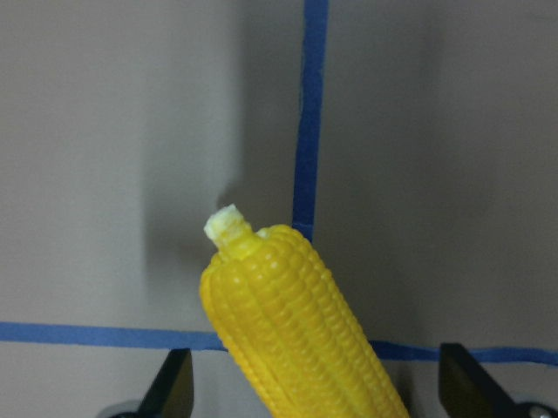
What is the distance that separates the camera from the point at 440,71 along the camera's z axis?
175mm

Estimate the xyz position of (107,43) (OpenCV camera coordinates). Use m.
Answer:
(-0.074, -0.071, 0.171)

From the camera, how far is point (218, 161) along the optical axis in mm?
181

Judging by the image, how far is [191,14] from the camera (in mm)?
170

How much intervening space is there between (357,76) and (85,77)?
4.61 inches

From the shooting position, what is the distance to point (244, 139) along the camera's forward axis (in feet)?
0.587

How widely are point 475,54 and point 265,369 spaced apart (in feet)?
0.514

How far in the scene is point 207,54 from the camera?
17.3cm

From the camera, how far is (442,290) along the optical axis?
0.630ft

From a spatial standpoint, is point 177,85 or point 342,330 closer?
point 342,330

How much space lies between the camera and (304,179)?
18.2cm

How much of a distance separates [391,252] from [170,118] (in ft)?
0.384

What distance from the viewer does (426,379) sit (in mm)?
199

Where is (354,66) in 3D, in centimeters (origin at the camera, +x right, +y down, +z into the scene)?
(3.1, -6.2, 17.4)

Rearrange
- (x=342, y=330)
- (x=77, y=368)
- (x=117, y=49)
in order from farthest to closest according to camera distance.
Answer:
(x=77, y=368), (x=117, y=49), (x=342, y=330)

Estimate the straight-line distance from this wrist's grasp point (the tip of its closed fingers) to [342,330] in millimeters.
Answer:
18

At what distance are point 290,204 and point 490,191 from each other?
0.091 metres

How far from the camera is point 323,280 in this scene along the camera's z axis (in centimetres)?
15.3

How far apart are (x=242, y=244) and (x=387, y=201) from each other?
7.4cm

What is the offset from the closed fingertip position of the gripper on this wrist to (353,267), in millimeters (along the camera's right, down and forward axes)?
(21, -31, 29)

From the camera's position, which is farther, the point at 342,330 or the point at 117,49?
the point at 117,49

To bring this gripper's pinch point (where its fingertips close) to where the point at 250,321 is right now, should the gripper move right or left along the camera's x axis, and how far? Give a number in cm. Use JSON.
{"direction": "left", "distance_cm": 2.3}

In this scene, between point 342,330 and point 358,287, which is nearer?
point 342,330

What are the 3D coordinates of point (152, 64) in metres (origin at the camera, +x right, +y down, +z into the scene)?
(-0.055, -0.063, 0.173)

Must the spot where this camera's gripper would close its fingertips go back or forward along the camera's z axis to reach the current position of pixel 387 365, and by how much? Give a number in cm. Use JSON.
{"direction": "forward", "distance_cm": 3.8}

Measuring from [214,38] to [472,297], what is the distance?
0.167 metres

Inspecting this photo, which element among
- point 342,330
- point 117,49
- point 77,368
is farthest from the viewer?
point 77,368
